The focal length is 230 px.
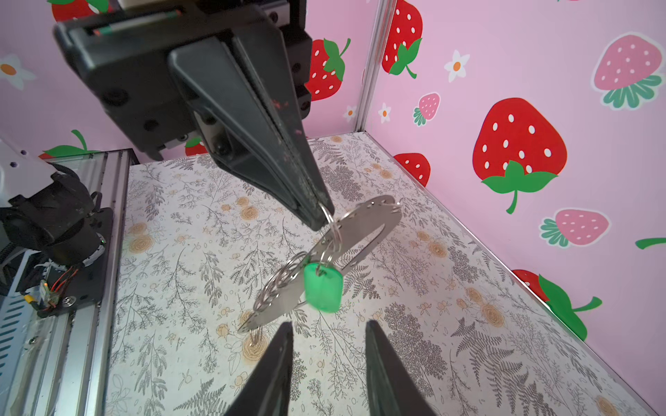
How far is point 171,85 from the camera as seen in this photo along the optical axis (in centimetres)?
9.5

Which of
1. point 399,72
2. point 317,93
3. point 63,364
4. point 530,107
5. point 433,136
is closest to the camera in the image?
point 63,364

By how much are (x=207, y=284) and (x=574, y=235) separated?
67.1 cm

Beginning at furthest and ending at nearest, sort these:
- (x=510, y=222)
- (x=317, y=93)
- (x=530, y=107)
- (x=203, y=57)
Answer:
(x=317, y=93) > (x=510, y=222) > (x=530, y=107) > (x=203, y=57)

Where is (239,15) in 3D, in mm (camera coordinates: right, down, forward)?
(-37, -72, 96)

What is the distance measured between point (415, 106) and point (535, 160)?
32.9 cm

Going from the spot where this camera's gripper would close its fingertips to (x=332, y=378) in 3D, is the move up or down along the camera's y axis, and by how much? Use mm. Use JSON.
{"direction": "down", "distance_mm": 189}

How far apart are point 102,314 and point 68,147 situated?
45.4 cm

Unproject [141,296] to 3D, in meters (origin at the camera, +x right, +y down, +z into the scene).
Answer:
(-0.304, 0.144, 0.378)

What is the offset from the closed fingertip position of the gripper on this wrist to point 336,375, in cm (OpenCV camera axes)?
(1.1, 18.7, 24.7)

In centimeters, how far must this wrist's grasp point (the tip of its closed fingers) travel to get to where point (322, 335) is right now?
31.8

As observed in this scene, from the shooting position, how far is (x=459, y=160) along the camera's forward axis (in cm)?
59.9

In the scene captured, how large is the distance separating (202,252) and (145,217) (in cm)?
15.8

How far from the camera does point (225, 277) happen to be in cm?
41.8

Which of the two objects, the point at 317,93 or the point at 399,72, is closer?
the point at 399,72

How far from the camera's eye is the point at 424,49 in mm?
625

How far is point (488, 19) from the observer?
1.580ft

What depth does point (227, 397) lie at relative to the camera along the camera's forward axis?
0.308 metres

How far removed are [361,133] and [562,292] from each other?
2.172 ft

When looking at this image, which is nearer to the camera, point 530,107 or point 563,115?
point 563,115

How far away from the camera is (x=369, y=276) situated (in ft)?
1.509

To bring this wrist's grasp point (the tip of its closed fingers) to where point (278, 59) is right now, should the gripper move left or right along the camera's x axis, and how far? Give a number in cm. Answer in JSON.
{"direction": "left", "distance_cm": 2.0}

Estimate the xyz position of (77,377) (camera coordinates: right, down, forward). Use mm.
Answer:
(-326, 213, 301)

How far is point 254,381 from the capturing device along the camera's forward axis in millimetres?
65

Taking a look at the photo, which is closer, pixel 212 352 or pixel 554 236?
pixel 212 352

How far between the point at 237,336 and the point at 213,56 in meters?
0.378

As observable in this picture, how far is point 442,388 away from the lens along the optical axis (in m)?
0.347
